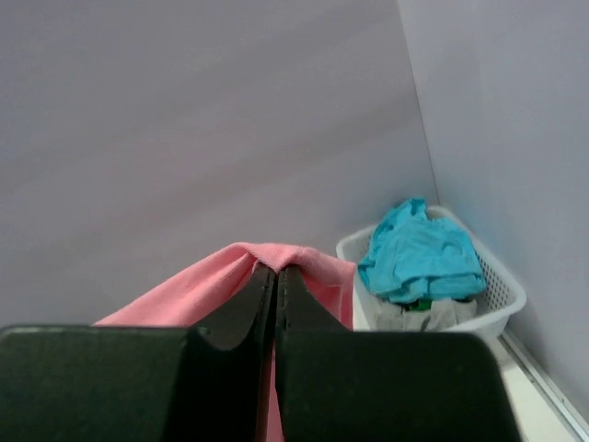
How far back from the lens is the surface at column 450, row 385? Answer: Looks like 0.031 metres.
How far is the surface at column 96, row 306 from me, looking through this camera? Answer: About 0.886 metres.
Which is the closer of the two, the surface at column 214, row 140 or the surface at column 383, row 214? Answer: That would be the surface at column 214, row 140.
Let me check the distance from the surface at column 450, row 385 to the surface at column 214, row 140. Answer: It comes to 0.727 metres.
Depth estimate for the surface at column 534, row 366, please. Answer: 0.584 metres from the camera.
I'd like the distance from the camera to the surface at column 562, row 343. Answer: The surface at column 562, row 343 sits about 0.513 metres away.
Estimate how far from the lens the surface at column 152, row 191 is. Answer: Approximately 0.751 metres.
